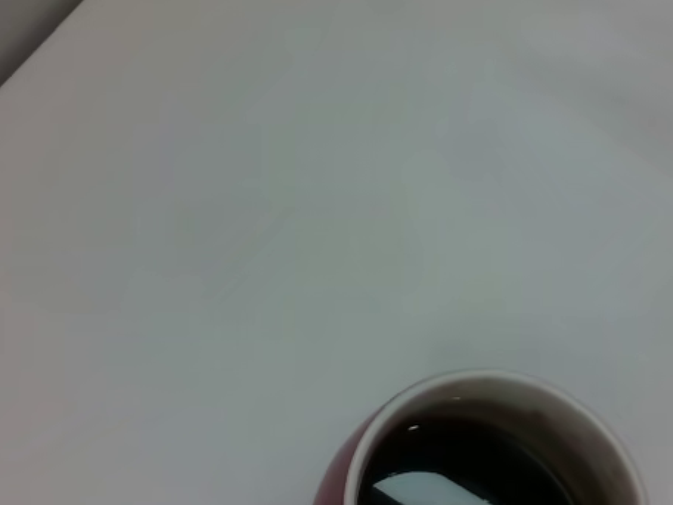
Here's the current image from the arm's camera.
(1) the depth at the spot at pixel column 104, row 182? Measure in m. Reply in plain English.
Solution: In this image, the depth of the spot at pixel column 104, row 182 is roughly 0.370 m.
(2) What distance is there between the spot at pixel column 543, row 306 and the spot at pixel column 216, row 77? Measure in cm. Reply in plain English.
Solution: The segment joining the spot at pixel column 543, row 306 and the spot at pixel column 216, row 77 has a length of 17.1 cm.
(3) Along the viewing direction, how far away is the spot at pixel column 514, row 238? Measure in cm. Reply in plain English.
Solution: The camera is separated from the spot at pixel column 514, row 238 by 37.1 cm.
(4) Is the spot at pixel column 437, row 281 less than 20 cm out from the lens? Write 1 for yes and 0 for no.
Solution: 0
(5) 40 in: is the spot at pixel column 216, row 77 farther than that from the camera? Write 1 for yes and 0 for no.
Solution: 0
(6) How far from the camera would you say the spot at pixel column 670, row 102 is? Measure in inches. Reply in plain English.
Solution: The estimated depth of the spot at pixel column 670, row 102 from the camera is 16.0 in.
